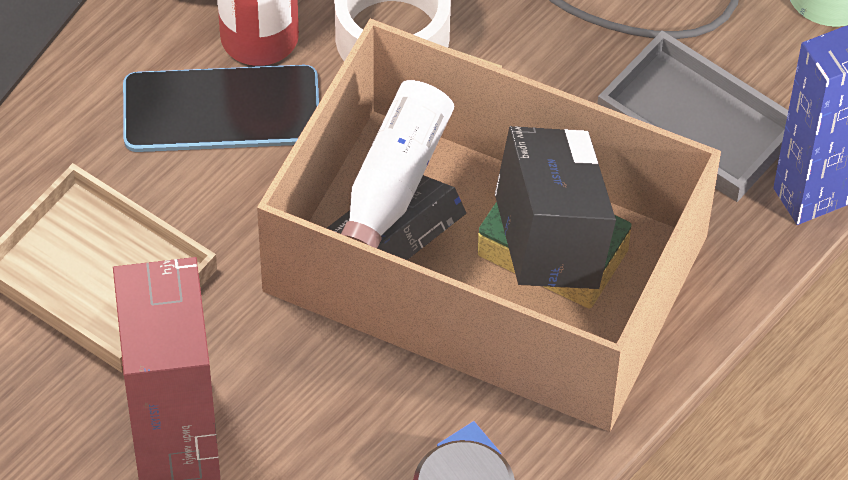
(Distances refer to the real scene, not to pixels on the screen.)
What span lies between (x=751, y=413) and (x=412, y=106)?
3.426 ft

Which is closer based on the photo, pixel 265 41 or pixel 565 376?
pixel 565 376

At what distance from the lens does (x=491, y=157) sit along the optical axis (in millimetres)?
2445

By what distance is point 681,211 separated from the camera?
2.39 m

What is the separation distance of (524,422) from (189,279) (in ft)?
1.00

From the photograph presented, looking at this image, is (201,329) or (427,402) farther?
(427,402)

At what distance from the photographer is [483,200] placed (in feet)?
7.95

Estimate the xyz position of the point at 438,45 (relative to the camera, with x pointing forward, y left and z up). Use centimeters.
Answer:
(236.1, -1.1, 15.4)

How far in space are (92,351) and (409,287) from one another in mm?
263

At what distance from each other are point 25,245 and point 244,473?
0.27 meters

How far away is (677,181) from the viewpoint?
7.732 ft

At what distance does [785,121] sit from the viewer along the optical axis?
2.46m

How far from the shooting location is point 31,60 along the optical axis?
248.6 centimetres

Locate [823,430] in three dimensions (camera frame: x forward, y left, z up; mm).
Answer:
(3253, -435, -207)

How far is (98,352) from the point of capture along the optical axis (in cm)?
233.3

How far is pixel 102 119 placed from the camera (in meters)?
2.46

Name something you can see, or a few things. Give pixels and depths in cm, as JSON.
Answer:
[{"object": "box", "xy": [167, 370], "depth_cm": 213.3}, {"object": "tray", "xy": [701, 109], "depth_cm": 247.4}]

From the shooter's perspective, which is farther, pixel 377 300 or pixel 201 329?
pixel 377 300
